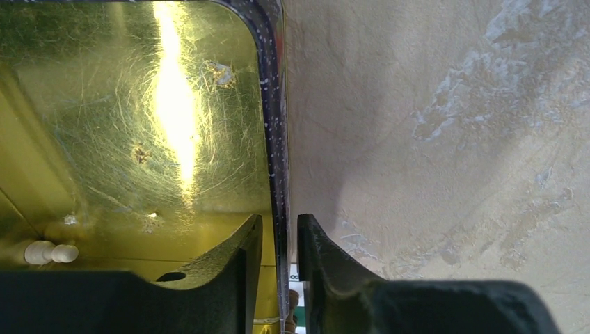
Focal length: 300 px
Prompt: Report the depth value at the spot at pixel (211,37). Report lengths in millimetres.
Response: 115 millimeters

Prompt: For this image, determine the depth of the spot at pixel (219,60). Report lengths in millimetres.
Response: 121 millimeters

Prompt: For this image, is the spot at pixel (120,184) less than 200 millimeters away from the camera?
Response: Yep

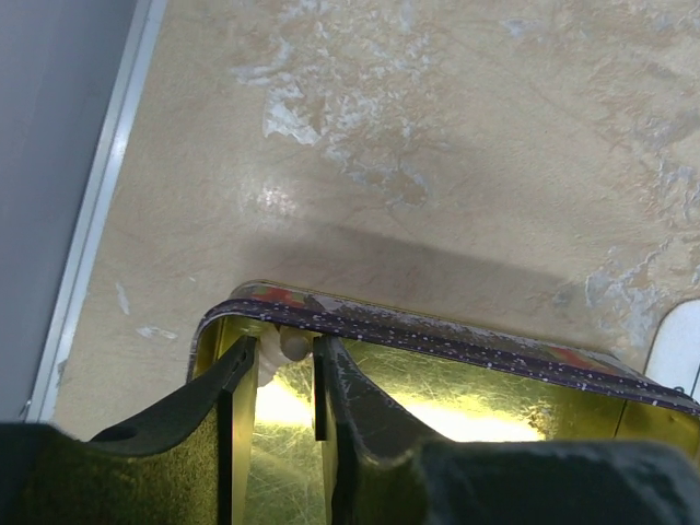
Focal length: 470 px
Prompt: Report the depth value at the spot at pixel (53,191). Report lengths in millimetres.
Response: 187 millimeters

Prompt: For this image, determine the depth of the spot at pixel (594,422). Report lengths in millimetres.
Response: 191 millimeters

Prompt: For this image, is the spot at pixel (481,211) less than 500 millimeters away from the camera?
Response: Yep

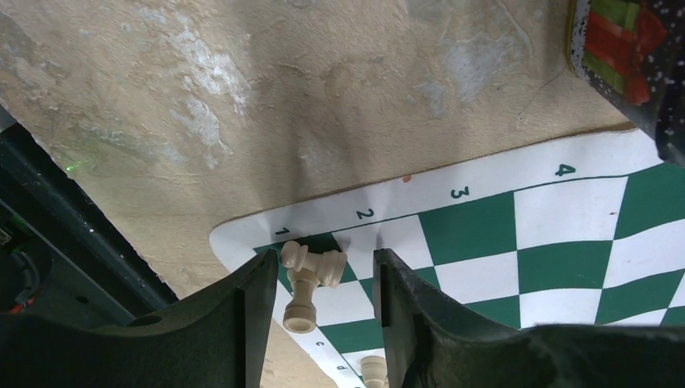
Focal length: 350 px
Prompt: Report the depth value at the spot at pixel (173,39). Report lengths in millimetres.
Response: 99 millimeters

Prompt: For this image, determine the depth of the spot at pixel (323,305). Report lengths in millimetres.
Response: 187 millimeters

Prompt: For this image, is the spot at pixel (489,307) less than 78 millimeters away from the camera?
Response: Nope

